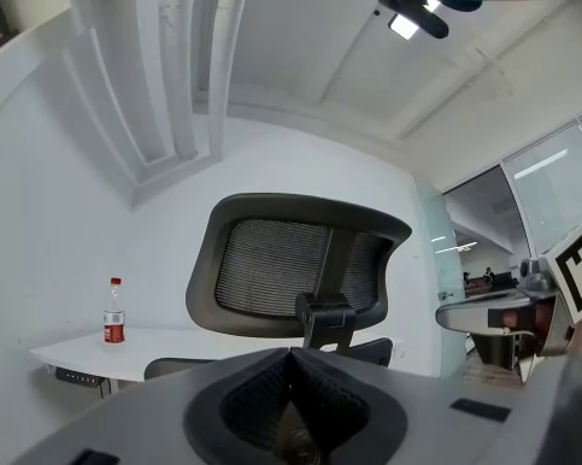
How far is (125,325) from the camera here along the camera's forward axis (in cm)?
66.3

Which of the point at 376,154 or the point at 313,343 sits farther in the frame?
the point at 376,154

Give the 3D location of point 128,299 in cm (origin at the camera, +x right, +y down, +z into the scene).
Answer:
(-87.8, 33.0, 72.6)

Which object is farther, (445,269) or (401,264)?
(445,269)

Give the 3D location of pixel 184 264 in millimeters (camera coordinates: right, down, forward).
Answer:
(-589, 165, 905)

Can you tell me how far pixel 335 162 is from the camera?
5.211 feet

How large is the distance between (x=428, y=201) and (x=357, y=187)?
46.27 inches

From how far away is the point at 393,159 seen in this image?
235.3 centimetres

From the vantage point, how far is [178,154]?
109.6 centimetres

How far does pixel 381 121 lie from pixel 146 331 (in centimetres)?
348.4

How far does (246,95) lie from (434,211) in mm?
2541

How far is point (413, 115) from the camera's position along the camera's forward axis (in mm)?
2122

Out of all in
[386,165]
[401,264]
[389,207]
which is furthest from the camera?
[386,165]

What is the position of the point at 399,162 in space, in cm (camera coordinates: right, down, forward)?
(155.8, -105.7, 239.5)

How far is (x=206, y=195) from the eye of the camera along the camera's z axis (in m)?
1.09

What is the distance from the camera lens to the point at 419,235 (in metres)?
1.69

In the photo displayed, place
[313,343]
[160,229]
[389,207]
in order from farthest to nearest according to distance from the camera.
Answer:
[389,207] → [160,229] → [313,343]

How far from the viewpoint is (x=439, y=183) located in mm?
2217

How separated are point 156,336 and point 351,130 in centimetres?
272.9

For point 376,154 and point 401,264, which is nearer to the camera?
point 401,264

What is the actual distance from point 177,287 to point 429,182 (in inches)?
128.34

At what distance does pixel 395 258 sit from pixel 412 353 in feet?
2.80

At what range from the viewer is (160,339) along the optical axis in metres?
0.55
